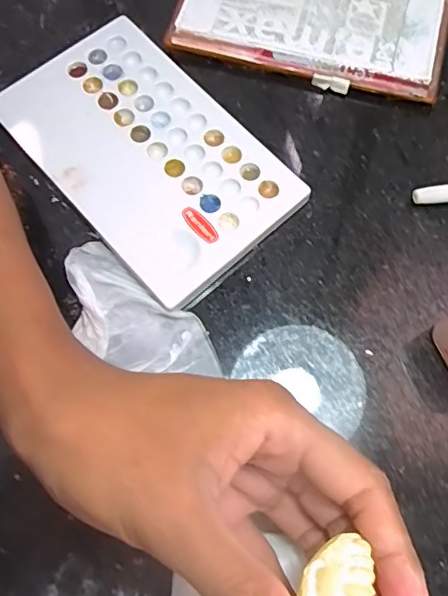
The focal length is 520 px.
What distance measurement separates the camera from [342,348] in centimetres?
24.5

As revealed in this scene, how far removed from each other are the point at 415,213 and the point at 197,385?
154 mm

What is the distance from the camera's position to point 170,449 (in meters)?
0.166

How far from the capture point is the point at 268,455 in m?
0.180

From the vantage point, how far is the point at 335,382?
0.787ft

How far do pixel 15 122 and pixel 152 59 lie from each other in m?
0.081

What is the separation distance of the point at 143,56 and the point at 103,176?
75 millimetres

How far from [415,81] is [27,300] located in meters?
0.226

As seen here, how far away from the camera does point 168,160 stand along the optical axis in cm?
26.3

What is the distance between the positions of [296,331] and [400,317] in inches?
2.01

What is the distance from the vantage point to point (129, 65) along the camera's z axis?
0.932 feet

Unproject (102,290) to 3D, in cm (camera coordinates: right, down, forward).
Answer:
(-5.8, -0.4, 24.9)

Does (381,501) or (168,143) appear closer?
(381,501)

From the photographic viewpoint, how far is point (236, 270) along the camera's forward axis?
255 mm

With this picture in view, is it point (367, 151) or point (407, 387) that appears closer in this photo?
point (407, 387)

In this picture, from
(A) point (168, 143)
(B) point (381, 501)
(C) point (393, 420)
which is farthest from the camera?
(A) point (168, 143)

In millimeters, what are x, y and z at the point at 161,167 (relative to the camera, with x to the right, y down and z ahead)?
(-31, -67, 262)

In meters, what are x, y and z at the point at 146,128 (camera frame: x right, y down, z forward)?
(-0.040, -0.089, 0.270)

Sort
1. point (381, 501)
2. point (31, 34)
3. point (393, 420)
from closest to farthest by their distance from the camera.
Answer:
1. point (381, 501)
2. point (393, 420)
3. point (31, 34)

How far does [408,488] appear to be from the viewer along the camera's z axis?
0.225 meters

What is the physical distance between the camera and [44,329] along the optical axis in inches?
7.44

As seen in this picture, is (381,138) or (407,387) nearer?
(407,387)
